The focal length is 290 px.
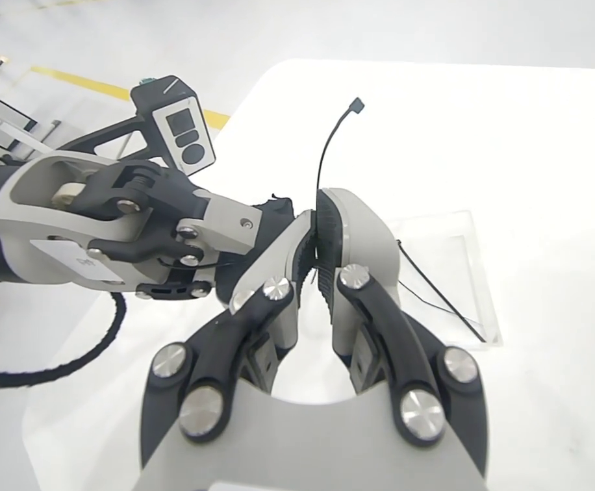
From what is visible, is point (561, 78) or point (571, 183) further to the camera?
point (561, 78)

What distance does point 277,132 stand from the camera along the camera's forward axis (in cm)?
39.6

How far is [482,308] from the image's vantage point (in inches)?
8.72

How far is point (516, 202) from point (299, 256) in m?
0.233

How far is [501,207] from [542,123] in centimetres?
9.7

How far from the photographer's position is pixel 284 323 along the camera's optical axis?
88mm

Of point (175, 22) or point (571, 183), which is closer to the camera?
point (571, 183)

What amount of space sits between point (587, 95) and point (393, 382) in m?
0.342

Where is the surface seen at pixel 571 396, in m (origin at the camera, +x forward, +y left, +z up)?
(0.186, -0.173, -0.093)

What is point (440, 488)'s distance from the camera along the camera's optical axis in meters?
0.054

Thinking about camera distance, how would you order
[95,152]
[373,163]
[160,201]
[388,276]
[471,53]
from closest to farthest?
[388,276] → [160,201] → [95,152] → [373,163] → [471,53]

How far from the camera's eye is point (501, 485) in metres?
0.189

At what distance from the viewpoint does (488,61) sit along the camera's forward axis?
1.008m

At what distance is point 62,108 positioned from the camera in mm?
2710

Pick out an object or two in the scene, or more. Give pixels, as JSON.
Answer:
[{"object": "zip tie", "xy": [357, 106]}, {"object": "clear tray", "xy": [481, 276]}]

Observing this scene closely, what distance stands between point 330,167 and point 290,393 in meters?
0.233

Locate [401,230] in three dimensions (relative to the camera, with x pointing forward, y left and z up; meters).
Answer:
(0.272, -0.101, 0.016)

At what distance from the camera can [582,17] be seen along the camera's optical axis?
0.897m
